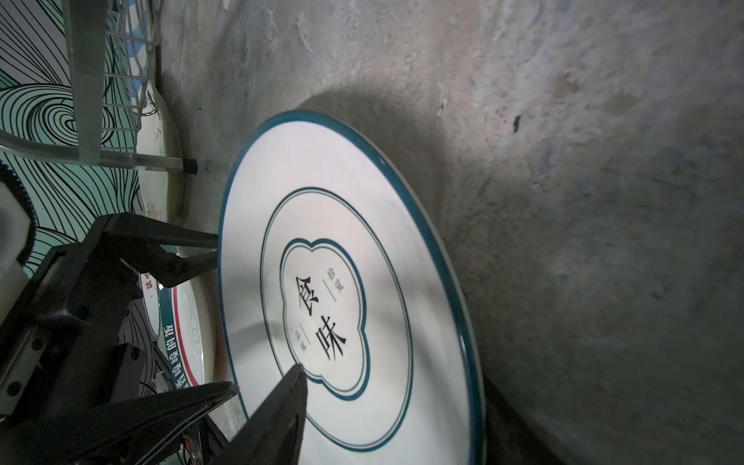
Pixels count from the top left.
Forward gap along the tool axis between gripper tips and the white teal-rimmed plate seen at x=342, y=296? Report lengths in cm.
4.1cm
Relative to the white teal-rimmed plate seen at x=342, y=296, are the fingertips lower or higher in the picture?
Lower
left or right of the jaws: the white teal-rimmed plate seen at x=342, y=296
Left
